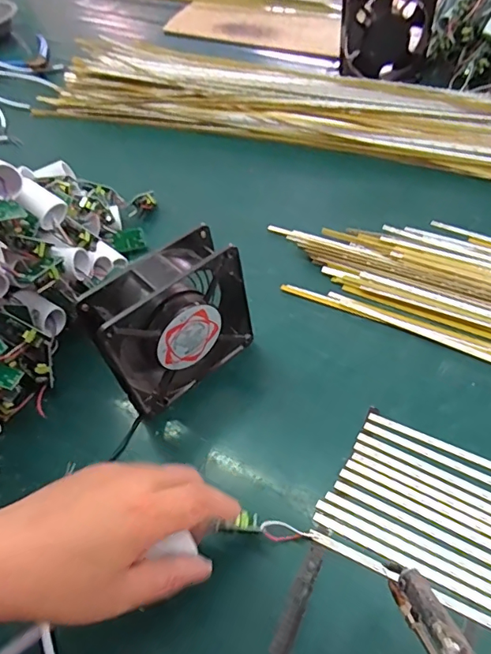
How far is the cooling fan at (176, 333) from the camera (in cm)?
38.7
